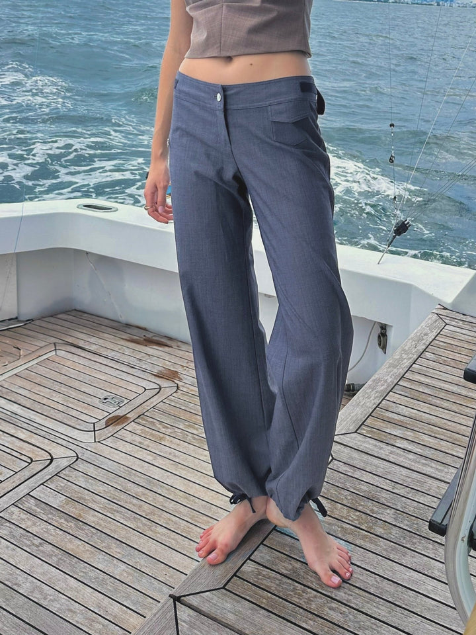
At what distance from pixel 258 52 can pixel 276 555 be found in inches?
29.8

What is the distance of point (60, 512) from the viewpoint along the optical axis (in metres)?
1.58

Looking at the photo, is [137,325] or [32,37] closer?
[137,325]

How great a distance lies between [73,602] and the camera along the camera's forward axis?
1302mm

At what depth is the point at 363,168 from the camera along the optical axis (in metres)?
7.19

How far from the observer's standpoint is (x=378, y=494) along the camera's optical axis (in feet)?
4.16

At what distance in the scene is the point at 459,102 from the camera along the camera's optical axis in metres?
8.17

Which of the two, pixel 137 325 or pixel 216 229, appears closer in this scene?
pixel 216 229

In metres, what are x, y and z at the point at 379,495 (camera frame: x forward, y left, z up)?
(1.26, -0.27, -0.33)

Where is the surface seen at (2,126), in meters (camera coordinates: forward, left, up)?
(4.17, 1.46, 1.19)

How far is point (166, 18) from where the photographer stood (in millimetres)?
9719

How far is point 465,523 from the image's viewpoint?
55 cm

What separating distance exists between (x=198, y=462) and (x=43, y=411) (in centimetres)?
56

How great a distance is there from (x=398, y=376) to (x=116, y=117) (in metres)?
6.90

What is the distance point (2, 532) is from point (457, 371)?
46.4 inches

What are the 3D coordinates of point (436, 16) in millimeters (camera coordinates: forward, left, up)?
(9195, -2713, 4117)

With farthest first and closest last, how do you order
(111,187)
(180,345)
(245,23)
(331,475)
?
(111,187) → (180,345) → (331,475) → (245,23)

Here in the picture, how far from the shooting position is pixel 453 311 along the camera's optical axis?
207 cm

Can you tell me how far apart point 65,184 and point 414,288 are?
3.82 m

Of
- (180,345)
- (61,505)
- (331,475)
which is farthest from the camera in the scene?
(180,345)

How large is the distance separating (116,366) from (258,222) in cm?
159

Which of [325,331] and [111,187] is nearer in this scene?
[325,331]

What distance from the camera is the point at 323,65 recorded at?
9766 mm
